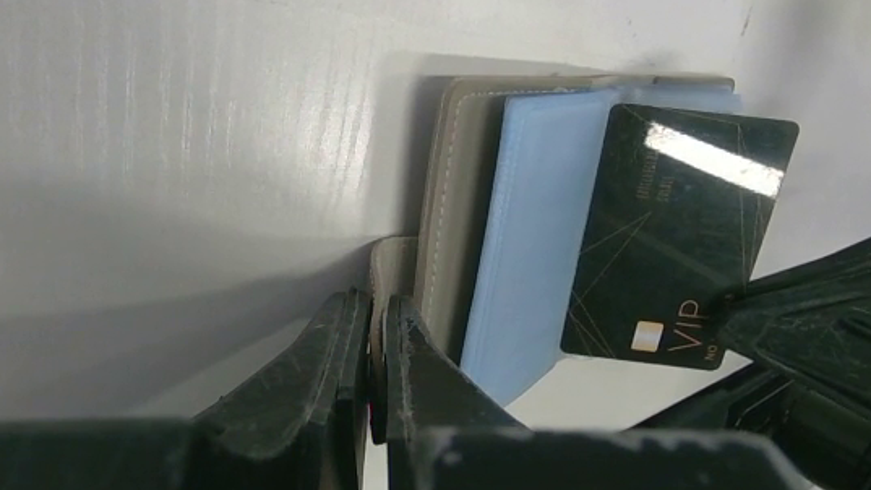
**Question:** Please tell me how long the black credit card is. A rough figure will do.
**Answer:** about 83mm

